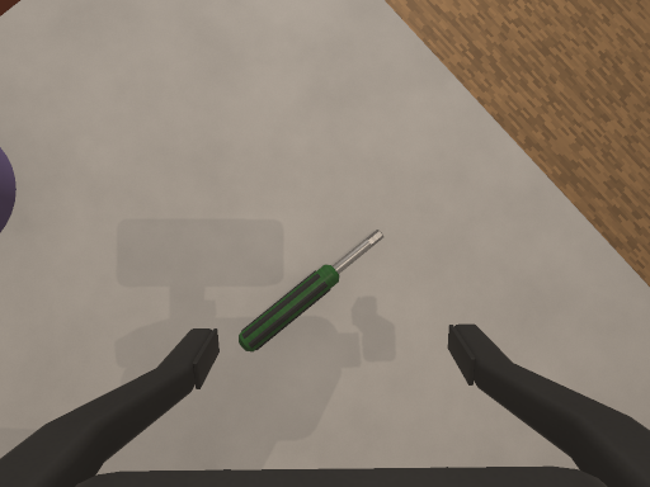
Input: Is the surface at x=52, y=137 set back farther from the camera than the surface at x=504, y=99? Yes or no?
Output: No.
Input: the camera and the screwdriver seen at x=300, y=298 more than 30 centimeters apart? Yes or no?
Output: No.
Input: Depth estimate for the surface at x=342, y=149, please. In centimeters, please.
Output: 27.2 centimeters.
Input: Compared with the surface at x=311, y=372, is the surface at x=532, y=104 closer to the camera? Yes or no?
Output: No.
Input: the depth at the surface at x=410, y=168 in centimeters?
Output: 27.3 centimeters.
